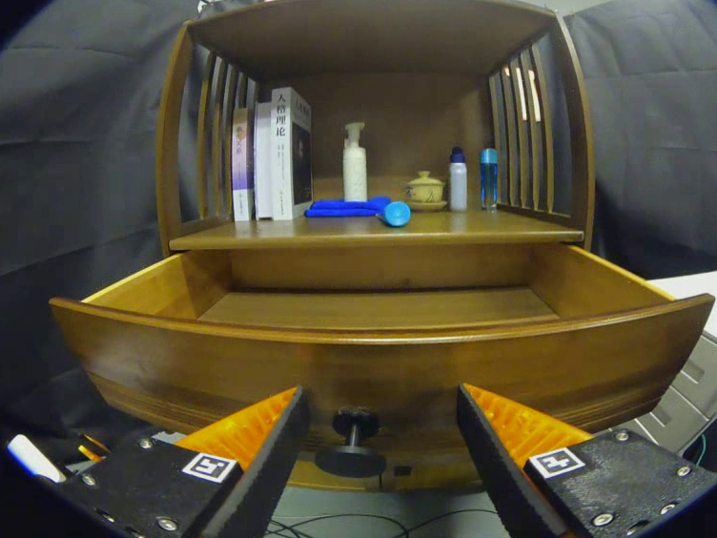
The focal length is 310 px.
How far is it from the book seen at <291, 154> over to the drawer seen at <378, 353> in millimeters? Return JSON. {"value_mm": 437}
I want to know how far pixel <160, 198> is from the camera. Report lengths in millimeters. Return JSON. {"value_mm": 317}
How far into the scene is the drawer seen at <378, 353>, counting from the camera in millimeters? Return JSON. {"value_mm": 138}
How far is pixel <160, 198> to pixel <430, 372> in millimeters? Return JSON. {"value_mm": 362}
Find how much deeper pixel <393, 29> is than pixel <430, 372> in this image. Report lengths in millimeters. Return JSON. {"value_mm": 207}
